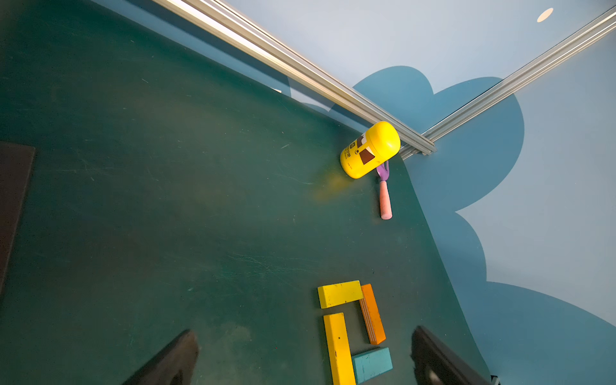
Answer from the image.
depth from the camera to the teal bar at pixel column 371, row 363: 31.7 cm
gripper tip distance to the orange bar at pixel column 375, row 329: 31.0 cm
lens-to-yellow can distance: 41.3 cm
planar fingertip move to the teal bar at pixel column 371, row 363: 9.8 cm to the right, then 24.9 cm down
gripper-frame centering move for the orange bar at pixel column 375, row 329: 11.5 cm to the right, then 23.7 cm down
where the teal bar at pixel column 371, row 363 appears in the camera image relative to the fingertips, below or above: below
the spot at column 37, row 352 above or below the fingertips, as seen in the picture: below
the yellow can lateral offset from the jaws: 13.6 cm to the right
